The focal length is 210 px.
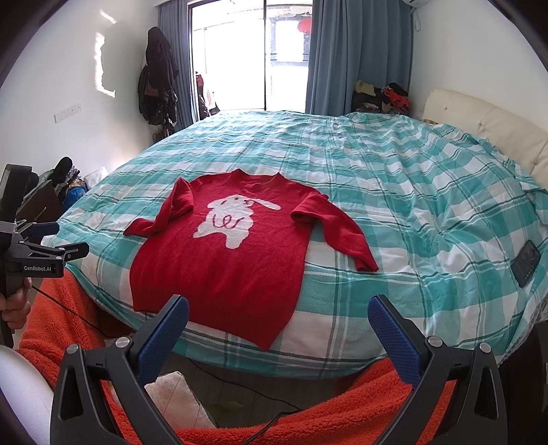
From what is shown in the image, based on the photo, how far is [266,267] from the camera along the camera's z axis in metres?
0.361

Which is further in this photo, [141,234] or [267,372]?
[141,234]

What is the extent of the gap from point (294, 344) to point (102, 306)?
43.2 centimetres

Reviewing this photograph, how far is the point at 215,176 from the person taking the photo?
63.0cm

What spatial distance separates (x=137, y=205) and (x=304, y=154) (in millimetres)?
657

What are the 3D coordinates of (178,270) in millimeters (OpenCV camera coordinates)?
(-177, 64, 347)

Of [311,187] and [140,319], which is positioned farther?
[311,187]

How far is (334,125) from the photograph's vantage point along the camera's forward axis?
1267 millimetres

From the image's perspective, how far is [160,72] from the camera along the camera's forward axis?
5.280 feet

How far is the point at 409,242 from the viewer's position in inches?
16.77

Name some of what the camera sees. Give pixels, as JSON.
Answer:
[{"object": "dark phone", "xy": [525, 263]}]

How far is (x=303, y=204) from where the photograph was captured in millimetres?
498

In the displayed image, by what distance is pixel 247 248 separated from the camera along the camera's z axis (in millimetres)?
392

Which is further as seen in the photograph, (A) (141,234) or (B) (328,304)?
(A) (141,234)

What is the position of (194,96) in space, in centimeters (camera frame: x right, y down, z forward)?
(-118.2, -198.6, 236.9)

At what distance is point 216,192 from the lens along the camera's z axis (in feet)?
1.873

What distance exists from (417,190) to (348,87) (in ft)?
6.325

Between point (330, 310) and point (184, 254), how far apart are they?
0.924ft
